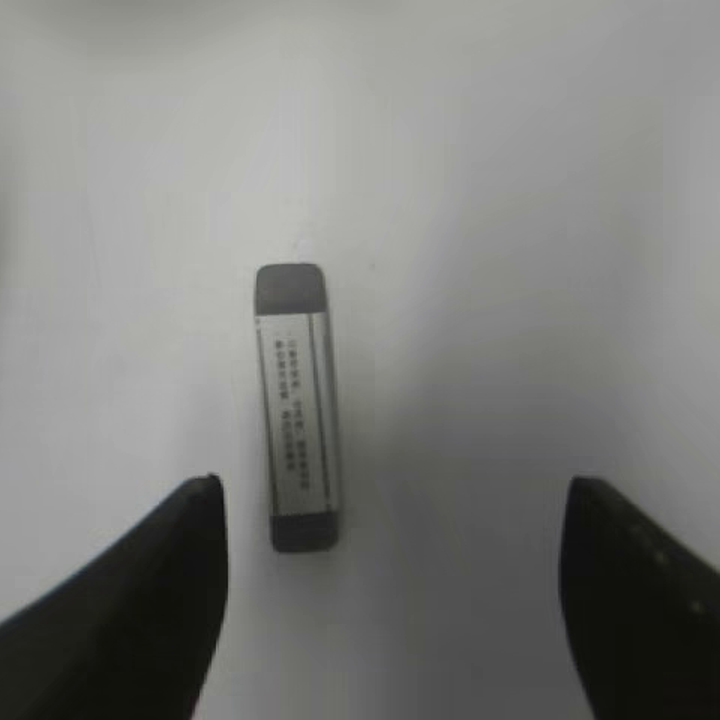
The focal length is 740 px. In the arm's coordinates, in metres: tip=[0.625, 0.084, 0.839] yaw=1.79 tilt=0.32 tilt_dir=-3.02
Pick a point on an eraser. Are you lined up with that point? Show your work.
Eraser: at (297, 408)
Where the gripper would land: (379, 471)
Error right in the image ~ -0.019 m
Error up in the image ~ 0.016 m
Image right, in the arm's axes = (cos(yaw), sin(yaw)) = (cos(1.79), sin(1.79)) = (-0.217, 0.976)
Image up, in the arm's axes = (-sin(yaw), cos(yaw)) = (-0.976, -0.217)
Move = error right * image right + error up * image up = -0.019 * (-0.217, 0.976) + 0.016 * (-0.976, -0.217) = (-0.011, -0.022) m
New position = tip + move = (0.625, 0.084) + (-0.011, -0.022) = (0.614, 0.062) m
Length of the move = sqrt((-0.011)**2 + (-0.022)**2) = 0.025 m
Lined up (within 0.02 m)? 0.025 >= 0.02, so no
